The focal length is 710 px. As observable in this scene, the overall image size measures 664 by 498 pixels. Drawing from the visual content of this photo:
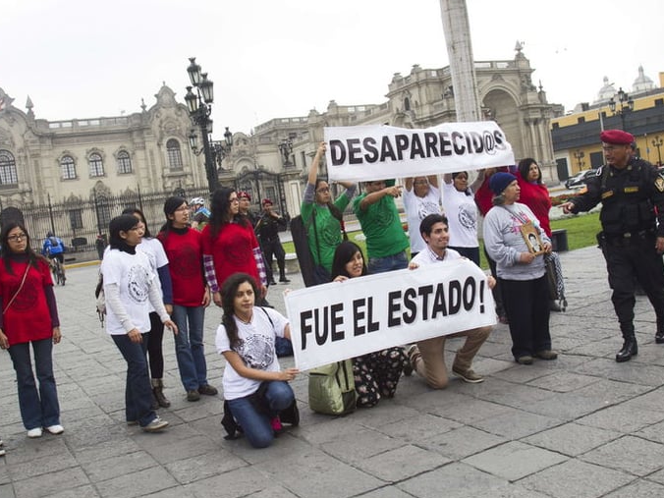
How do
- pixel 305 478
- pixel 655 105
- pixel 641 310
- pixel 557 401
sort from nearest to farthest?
pixel 305 478
pixel 557 401
pixel 641 310
pixel 655 105

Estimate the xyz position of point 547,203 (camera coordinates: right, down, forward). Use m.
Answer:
(2.19, -0.46, 7.23)

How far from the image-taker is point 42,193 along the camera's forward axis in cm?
5361

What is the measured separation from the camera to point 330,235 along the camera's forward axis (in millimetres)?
6926

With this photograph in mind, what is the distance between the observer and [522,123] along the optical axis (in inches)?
2621

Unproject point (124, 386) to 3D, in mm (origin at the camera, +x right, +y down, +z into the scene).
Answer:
(-2108, 1395, 7170)

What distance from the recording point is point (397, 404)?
533 centimetres

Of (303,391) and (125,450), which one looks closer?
(125,450)

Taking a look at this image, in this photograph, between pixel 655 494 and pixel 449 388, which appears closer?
pixel 655 494

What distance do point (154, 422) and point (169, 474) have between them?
39.0 inches

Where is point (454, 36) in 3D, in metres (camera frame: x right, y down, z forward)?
(2.28, -3.95, 13.20)

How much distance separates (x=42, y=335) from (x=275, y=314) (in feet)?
6.10

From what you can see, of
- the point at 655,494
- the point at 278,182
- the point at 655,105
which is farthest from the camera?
the point at 655,105

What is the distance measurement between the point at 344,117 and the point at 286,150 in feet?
112

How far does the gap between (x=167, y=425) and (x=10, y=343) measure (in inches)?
53.2

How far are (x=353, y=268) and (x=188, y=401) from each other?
6.55 feet

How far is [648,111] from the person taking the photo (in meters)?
71.7

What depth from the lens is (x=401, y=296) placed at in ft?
17.6

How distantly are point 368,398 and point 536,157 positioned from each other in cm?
6509

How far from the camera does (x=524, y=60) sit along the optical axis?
66.7 meters

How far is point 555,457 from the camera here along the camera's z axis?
3942mm

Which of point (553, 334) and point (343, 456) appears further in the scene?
point (553, 334)

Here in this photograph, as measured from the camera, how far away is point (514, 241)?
593 centimetres
